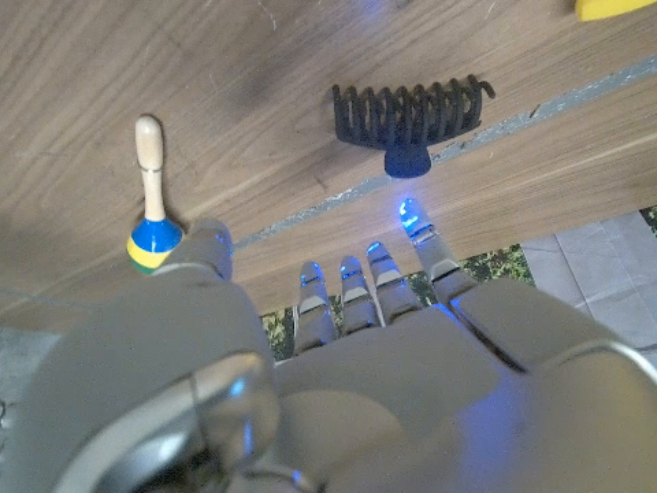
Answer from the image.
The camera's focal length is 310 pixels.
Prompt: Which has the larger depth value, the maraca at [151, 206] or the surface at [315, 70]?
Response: Of the pair the maraca at [151, 206] and the surface at [315, 70], the one farther out is the maraca at [151, 206].

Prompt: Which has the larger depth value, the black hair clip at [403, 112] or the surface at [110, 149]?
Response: Of the pair the black hair clip at [403, 112] and the surface at [110, 149], the one farther out is the surface at [110, 149].

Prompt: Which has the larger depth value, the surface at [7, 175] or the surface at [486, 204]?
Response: Of the pair the surface at [7, 175] and the surface at [486, 204], the one farther out is the surface at [486, 204].

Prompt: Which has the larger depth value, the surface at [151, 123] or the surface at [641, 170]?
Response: Of the pair the surface at [151, 123] and the surface at [641, 170], the one farther out is the surface at [641, 170].

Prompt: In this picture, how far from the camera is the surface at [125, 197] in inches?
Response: The camera sees the surface at [125, 197] at a depth of 12.6 inches.

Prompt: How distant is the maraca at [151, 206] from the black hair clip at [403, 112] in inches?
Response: Straight-line distance, the black hair clip at [403, 112] to the maraca at [151, 206]: 9.2 inches.

